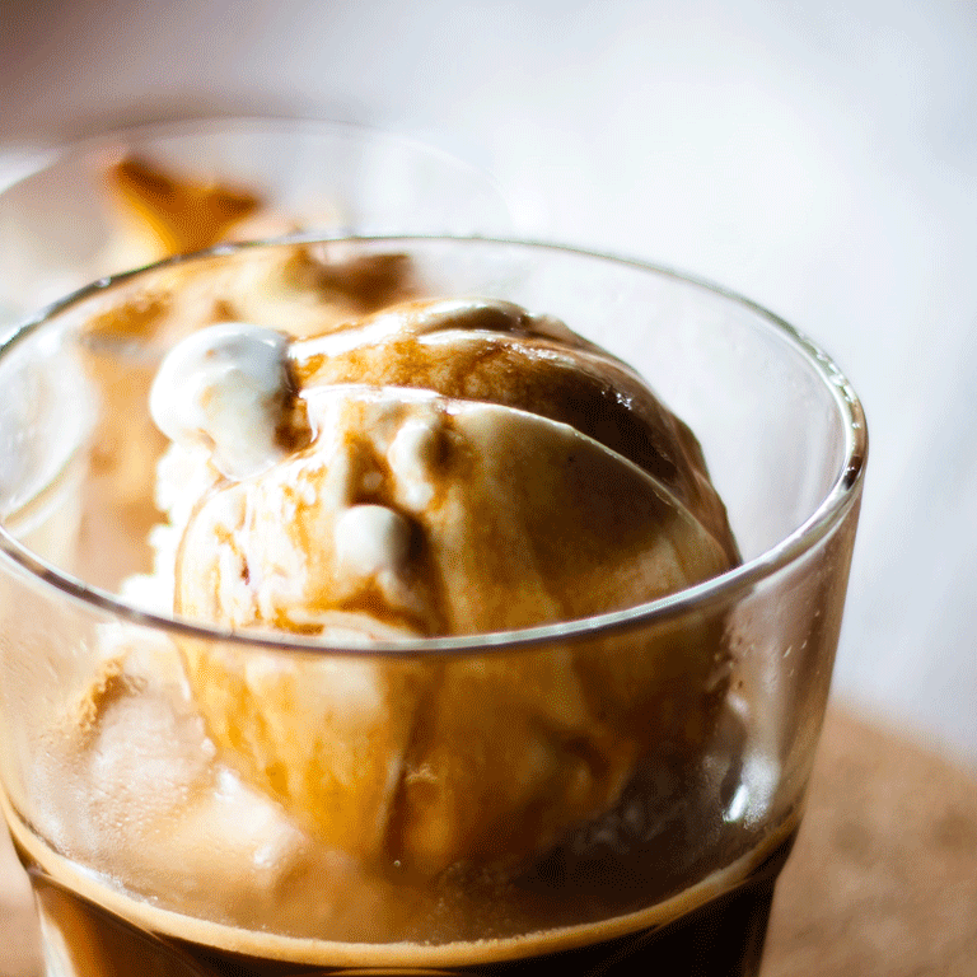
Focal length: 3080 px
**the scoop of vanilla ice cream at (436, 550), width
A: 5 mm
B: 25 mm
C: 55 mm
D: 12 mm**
C

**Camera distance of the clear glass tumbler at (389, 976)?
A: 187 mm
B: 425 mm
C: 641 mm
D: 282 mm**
D

